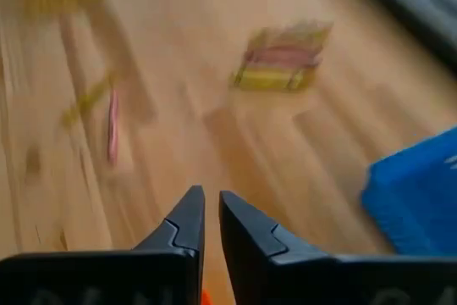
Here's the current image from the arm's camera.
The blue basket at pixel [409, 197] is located 10 in from the end effector's fingertips.
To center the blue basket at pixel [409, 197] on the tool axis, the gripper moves 8 in to the right and 3 in down.
